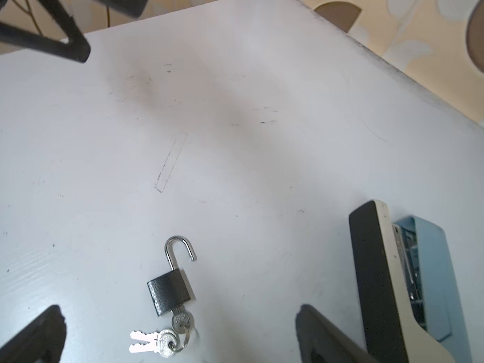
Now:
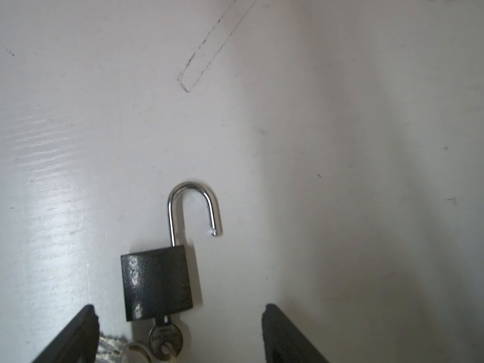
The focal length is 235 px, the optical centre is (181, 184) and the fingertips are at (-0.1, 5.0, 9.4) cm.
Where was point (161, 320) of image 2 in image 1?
[176, 311]
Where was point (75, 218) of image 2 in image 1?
[115, 273]
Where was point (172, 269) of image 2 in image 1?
[175, 281]
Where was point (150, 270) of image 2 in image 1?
[162, 285]
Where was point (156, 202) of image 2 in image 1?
[157, 252]
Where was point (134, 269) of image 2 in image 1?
[154, 287]
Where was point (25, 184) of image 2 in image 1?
[83, 263]
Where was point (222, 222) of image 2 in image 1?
[195, 253]
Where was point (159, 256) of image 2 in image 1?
[166, 276]
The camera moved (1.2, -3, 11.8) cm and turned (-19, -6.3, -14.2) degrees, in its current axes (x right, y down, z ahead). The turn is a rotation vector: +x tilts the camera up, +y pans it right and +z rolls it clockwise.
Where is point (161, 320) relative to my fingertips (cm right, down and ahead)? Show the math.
In image 1: (176, 311)
Lens distortion: small
With the camera's turn undone = (176, 311) rotated by (19, 6.3, 14.2) degrees = (182, 222)
Shift in y = 222 - 320 = -98 px
Pixels from centre = 222 - 184 = 38 px
Depth = (focal length * move down - pixels from centre * move ahead) / shift = (235 * (-3) - 38 * 11.8) / (-98) = (-705 - 448.4) / (-98) = -1153.4 / (-98) = 11.8 cm
Right of the camera: about -1.0 cm
Down from the camera: about 6.5 cm
Offset = (right, down, depth) - fingertips = (-1.0, 6.5, 11.8) - (-0.1, 5.0, 9.4) = (-0.9, 1.5, 2.4) cm
Would the fingertips close on that exact spot? no
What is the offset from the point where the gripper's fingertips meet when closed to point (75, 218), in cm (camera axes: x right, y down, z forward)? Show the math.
In image 1: (115, 273)
Lens distortion: small
With the camera's turn undone = (115, 273) rotated by (19, 6.3, 14.2) degrees = (136, 177)
Shift in x = 136 - 75 = 61 px
Pixels from centre = 136 - 181 = -45 px
Depth = (focal length * move right - pixels from centre * move ahead) / shift = (235 * 1.2 - (-45) * 11.8) / 61 = (282 - (-531)) / 61 = 813 / 61 = 13.3 cm
Right of the camera = (x - centre x) * depth / focal length = (75 - 181) * 13.3 / 235 = -6.0 cm
Down from the camera = (y - centre y) * depth / focal length = (218 - 184) * 13.3 / 235 = 1.9 cm
Offset = (right, down, depth) - fingertips = (-6.0, 1.9, 13.3) - (-0.1, 5.0, 9.4) = (-5.9, -3.1, 3.9) cm
Would the fingertips close on that exact spot? no
